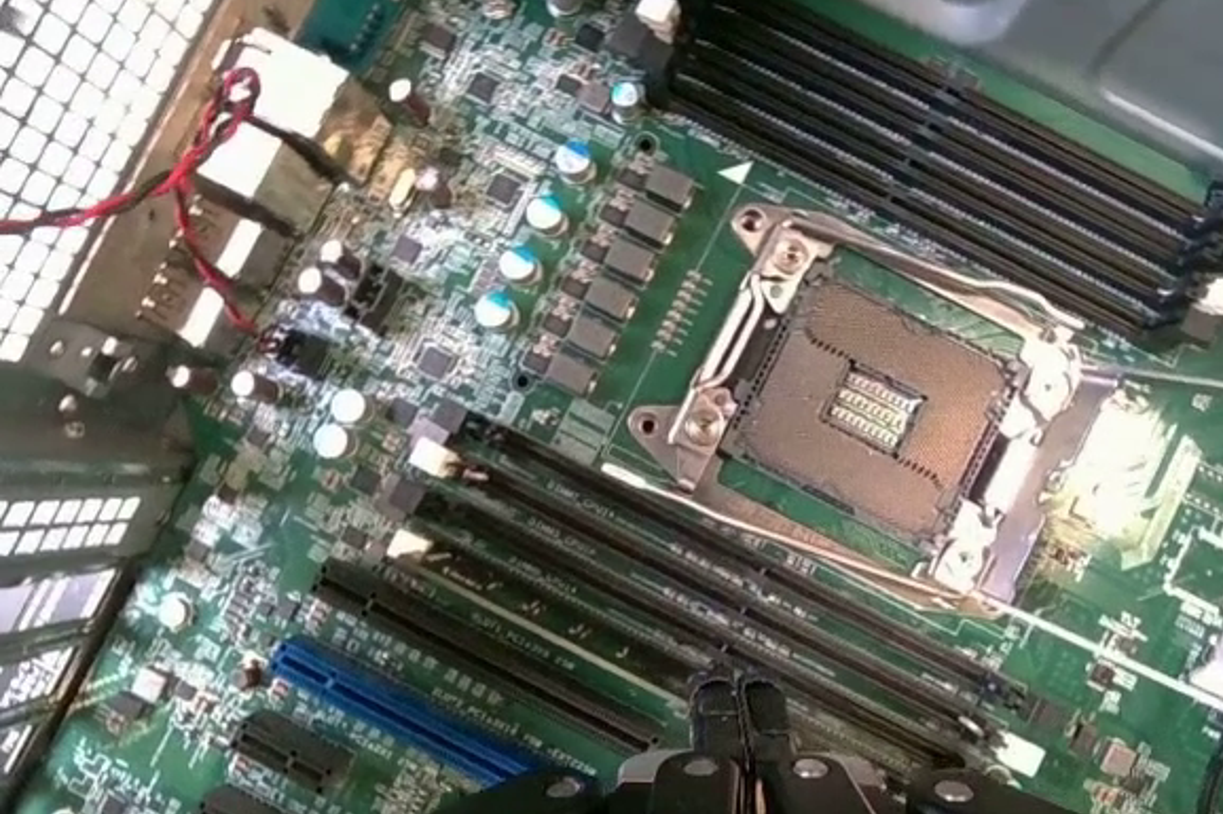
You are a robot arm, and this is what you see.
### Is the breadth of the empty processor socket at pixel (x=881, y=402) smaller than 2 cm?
Nope.

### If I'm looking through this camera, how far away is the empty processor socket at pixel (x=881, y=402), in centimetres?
Roughly 20.4 cm.

